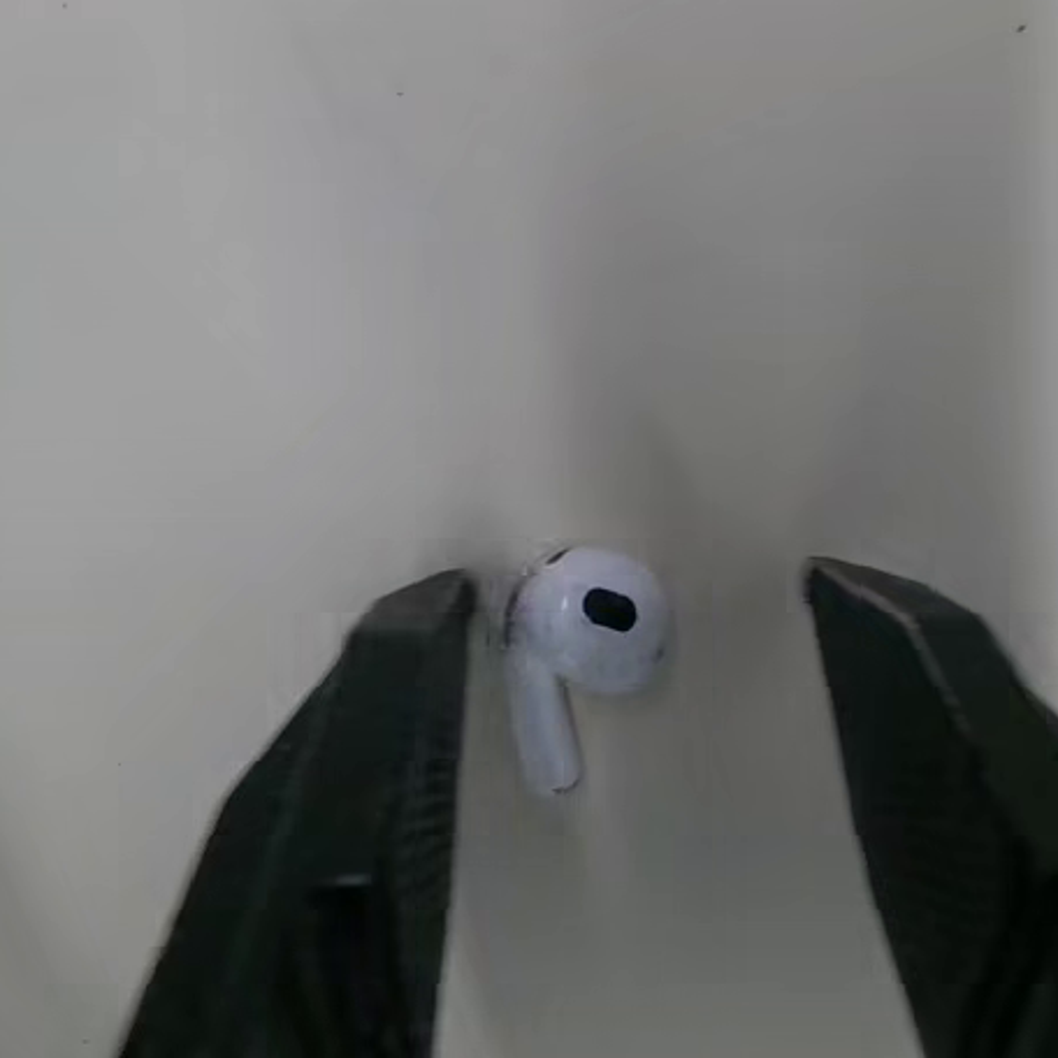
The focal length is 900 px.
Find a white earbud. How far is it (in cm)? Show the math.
Location: (588, 622)
Opposite edges: (514, 730), (633, 561)
Size in the image = √((633 − 514)² + (730 − 561)²) = 207 px
Actual size ≈ 2.4 cm
Distance = focal length × actual size / size in the image = 900 × 2.4 / 207 = 10.4 cm
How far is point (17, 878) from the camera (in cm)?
10.7
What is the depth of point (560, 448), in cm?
10.0
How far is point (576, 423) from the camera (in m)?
0.099
